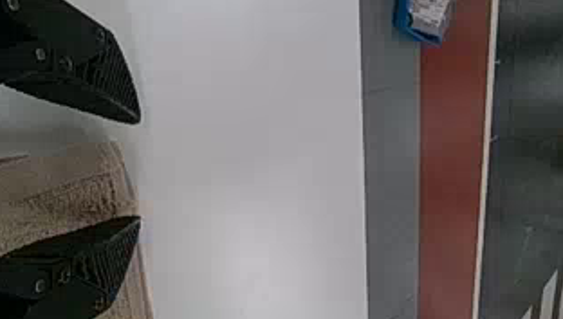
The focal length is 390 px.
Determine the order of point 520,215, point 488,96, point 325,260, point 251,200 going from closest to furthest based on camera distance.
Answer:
1. point 251,200
2. point 325,260
3. point 488,96
4. point 520,215

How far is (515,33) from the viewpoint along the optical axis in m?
2.754

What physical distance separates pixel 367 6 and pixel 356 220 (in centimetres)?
144.3

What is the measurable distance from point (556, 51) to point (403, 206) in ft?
8.594

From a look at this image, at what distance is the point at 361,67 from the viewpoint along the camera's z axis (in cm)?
162.9

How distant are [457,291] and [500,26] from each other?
70.74 inches

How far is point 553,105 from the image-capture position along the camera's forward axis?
3.673m

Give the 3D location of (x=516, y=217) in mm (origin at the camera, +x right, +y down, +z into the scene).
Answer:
(2045, 503, 3389)

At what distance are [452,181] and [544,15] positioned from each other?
1804mm

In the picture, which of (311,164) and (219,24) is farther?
(311,164)

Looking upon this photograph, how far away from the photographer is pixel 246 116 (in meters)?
0.261

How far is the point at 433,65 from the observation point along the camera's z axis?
2.035 m

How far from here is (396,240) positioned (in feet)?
6.602

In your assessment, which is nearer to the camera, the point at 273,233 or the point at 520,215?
the point at 273,233

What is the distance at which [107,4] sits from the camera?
0.636 ft

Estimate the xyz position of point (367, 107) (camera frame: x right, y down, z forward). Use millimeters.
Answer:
(367, -224, 1693)

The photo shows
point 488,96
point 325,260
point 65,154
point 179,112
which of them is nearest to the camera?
point 65,154

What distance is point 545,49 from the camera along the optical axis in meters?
3.266

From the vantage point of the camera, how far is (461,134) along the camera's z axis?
2.364 m

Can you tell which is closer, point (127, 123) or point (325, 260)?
point (127, 123)

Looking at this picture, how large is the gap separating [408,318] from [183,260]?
2.306 meters

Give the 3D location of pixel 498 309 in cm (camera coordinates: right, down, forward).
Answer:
(192.4, 132.8, 342.5)

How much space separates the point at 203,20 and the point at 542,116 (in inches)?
158.78
